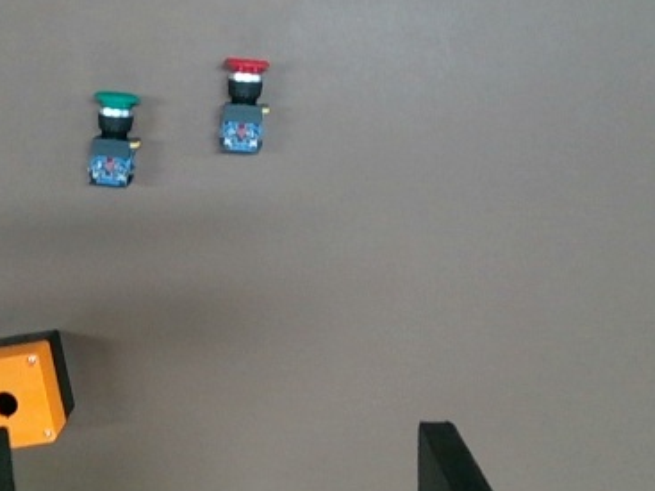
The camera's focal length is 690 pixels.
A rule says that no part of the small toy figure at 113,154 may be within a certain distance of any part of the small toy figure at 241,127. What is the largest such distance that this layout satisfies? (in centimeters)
7.0 cm.
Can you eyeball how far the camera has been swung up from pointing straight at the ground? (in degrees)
13°.
